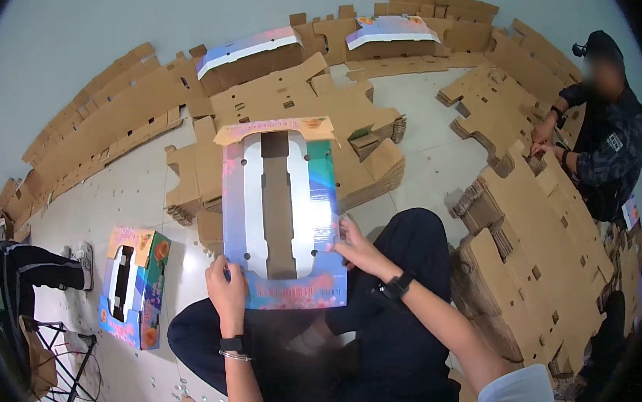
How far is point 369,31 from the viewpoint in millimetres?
859

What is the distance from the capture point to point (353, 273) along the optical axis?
44.8 centimetres

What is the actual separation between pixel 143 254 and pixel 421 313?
759 millimetres

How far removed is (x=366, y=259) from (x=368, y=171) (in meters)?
0.311

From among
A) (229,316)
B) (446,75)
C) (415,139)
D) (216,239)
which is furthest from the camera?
(446,75)

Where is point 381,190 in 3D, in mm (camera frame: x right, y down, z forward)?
(180, -29, 681)

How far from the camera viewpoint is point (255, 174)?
0.471m

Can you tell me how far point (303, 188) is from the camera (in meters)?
0.480

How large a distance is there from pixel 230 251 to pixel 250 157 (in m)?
0.204

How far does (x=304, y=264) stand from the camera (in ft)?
1.481

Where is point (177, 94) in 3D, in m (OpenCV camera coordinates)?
(-0.735, -0.535, 0.931)

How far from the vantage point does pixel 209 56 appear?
773 millimetres

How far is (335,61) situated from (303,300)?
3.639ft

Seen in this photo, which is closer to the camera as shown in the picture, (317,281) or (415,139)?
(317,281)

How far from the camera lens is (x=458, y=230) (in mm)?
646

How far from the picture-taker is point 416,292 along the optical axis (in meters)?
0.348

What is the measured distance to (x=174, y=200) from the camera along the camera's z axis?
2.044 feet

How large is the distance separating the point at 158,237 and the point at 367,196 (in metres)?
0.666

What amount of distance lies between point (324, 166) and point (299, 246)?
0.572 ft

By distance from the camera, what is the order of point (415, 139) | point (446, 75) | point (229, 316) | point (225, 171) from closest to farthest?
point (229, 316)
point (225, 171)
point (415, 139)
point (446, 75)

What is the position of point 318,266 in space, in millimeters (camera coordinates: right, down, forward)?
(-4, 124, 432)

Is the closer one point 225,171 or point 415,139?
point 225,171

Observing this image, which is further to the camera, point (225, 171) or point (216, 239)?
point (216, 239)
